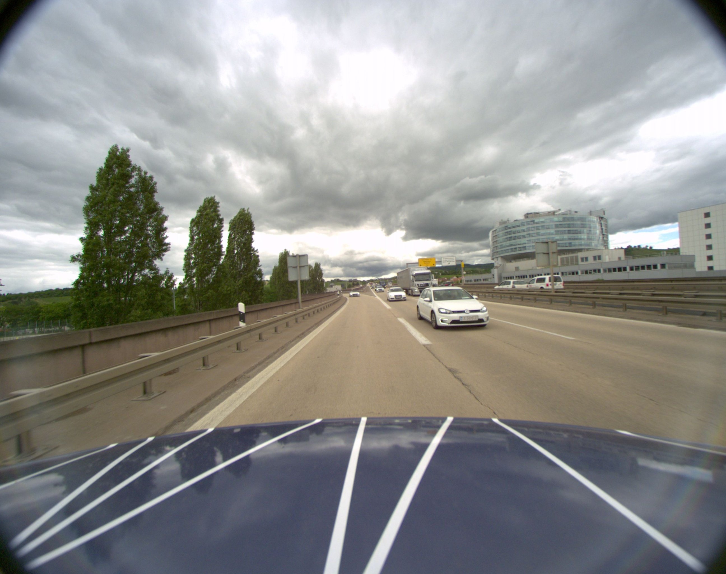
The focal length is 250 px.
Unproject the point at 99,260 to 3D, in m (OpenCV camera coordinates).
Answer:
(-16.06, -1.75, 15.44)

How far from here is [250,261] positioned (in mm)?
38270

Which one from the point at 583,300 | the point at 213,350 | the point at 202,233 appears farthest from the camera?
the point at 202,233

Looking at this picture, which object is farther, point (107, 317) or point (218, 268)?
point (218, 268)

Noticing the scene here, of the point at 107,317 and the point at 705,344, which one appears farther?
the point at 107,317

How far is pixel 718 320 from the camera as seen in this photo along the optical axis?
23.9ft

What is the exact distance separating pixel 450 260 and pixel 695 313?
61.9 meters

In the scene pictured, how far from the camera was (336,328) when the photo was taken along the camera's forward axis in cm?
1074

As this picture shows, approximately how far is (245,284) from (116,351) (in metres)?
32.5

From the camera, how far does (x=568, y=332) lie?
7.69 metres

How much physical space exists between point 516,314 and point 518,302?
496 cm

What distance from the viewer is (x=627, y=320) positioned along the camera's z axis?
9013mm

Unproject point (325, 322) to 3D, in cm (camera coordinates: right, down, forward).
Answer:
(-201, 167, 1314)

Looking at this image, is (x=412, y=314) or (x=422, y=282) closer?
(x=412, y=314)

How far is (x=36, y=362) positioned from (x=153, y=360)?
190cm

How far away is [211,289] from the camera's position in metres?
25.6

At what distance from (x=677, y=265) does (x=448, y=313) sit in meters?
97.6

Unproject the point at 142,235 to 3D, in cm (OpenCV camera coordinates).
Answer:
(-1449, -355, 1668)

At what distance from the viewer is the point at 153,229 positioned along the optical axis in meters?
17.0

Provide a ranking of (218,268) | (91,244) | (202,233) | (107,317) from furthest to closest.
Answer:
(218,268) > (202,233) > (107,317) > (91,244)

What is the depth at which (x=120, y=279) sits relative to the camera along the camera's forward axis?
602 inches

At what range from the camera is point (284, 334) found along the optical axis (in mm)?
9425

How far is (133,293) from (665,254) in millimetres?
104440
